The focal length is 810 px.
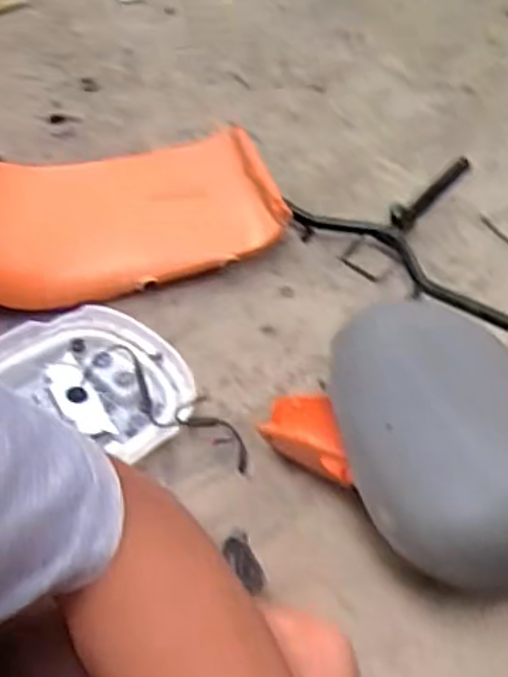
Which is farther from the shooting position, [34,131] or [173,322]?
[34,131]

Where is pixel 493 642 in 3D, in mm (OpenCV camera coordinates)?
(260, 330, 863)

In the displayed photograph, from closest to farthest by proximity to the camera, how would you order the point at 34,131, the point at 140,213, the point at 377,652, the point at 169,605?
the point at 169,605, the point at 377,652, the point at 140,213, the point at 34,131

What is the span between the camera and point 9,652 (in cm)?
42.7

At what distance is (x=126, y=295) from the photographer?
1.16 meters

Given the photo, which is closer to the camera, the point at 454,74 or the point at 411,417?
the point at 411,417

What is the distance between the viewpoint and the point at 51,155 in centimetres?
138.3

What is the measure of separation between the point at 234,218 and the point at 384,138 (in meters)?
0.44

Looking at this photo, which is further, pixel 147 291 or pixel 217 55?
pixel 217 55

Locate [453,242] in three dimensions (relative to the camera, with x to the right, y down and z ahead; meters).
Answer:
(0.315, -0.150, 1.280)

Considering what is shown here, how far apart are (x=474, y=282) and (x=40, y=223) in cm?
65.0

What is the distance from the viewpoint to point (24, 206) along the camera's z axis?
113.0 cm

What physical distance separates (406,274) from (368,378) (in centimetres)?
38.4

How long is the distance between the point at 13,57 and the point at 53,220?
559 millimetres

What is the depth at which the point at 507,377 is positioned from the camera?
857 mm

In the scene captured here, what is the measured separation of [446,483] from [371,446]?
86 mm

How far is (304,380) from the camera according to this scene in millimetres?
1092

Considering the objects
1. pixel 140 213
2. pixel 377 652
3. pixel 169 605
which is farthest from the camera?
pixel 140 213

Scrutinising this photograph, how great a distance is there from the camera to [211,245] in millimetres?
1144

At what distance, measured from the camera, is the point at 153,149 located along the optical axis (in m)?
1.37

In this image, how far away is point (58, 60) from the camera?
150.8 cm

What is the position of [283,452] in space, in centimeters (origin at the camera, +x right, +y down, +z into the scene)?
(3.6, 13.9, 97.7)

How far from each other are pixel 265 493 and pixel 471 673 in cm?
30.5
